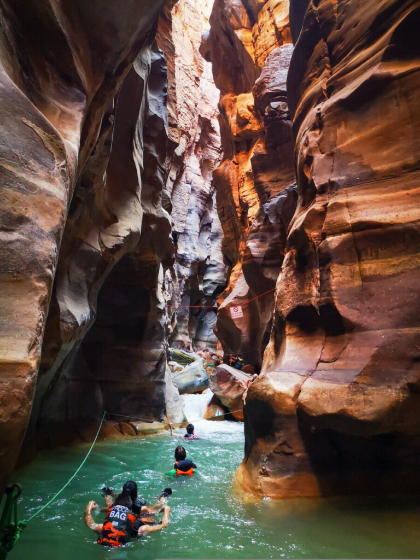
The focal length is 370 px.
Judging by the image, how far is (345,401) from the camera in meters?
4.39

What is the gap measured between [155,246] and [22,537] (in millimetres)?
7723

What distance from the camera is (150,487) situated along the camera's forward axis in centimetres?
594

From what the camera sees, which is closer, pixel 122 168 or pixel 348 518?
pixel 348 518

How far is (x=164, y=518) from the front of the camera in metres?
4.27

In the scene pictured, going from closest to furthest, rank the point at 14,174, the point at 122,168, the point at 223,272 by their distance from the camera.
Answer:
1. the point at 14,174
2. the point at 122,168
3. the point at 223,272

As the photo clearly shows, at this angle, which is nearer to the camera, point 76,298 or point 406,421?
point 406,421

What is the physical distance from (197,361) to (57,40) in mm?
16173

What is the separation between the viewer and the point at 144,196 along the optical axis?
33.6 ft

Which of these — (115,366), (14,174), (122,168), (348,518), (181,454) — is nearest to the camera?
(14,174)

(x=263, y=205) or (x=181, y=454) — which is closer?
(x=181, y=454)

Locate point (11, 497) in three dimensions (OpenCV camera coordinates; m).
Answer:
(-1.37, 1.51, 2.56)

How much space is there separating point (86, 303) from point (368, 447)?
546 cm

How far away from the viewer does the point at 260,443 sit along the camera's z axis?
5098 millimetres

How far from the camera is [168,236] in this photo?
36.0 ft

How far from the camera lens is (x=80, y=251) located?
7137mm

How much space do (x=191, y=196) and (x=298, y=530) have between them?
32.3 meters

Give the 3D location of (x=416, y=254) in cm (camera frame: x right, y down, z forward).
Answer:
(262, -32, 467)

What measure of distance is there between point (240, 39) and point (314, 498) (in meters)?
19.6

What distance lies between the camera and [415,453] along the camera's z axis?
4480 millimetres

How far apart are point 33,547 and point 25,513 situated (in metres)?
1.00

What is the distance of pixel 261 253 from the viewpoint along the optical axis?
15.1 metres

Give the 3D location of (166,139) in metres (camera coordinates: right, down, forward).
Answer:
(-1.22, -3.94, 10.34)
